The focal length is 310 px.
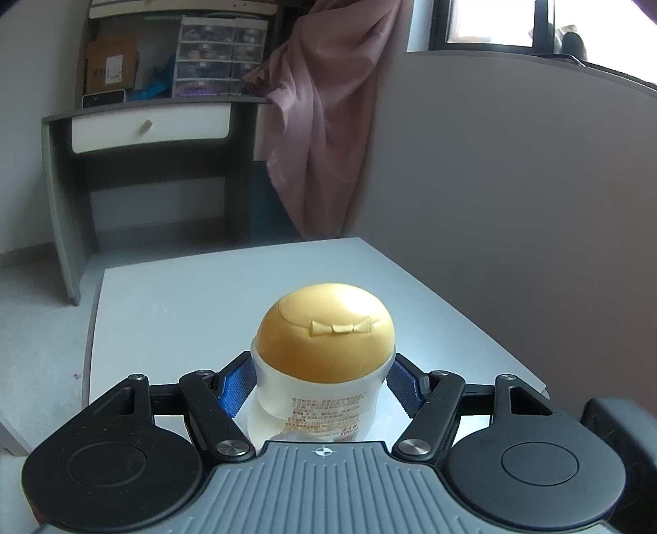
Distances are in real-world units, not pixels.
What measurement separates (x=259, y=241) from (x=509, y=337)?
122.1 centimetres

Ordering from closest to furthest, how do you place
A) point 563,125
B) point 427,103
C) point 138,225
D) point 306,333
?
point 306,333
point 563,125
point 427,103
point 138,225

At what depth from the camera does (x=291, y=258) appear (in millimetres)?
553

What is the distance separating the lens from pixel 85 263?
138.9 cm

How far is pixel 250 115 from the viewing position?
121.6 centimetres

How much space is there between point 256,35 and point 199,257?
5.277 ft

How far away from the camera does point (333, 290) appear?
12.5 centimetres

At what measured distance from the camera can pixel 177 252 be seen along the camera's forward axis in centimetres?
173.5

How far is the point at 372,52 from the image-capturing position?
1.053 meters

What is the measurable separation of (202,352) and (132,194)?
1.909 metres

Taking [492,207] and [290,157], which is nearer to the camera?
[492,207]

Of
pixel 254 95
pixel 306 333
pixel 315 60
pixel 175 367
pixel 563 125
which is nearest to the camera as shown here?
pixel 306 333

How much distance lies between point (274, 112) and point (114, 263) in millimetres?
1304

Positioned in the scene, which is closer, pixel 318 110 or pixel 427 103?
pixel 427 103

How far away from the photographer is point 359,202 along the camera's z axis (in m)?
1.446

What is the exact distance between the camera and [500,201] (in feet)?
2.612

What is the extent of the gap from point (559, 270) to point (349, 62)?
4.013 ft

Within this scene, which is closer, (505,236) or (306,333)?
(306,333)

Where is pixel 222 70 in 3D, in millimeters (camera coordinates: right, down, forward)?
(-598, -1232, 1297)

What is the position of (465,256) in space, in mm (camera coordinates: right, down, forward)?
(467, -110, 955)

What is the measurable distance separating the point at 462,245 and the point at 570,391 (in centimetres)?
60.1

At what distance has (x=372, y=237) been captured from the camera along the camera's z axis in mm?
1404

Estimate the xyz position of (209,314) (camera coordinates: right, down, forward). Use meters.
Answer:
(-0.164, 0.035, 0.392)
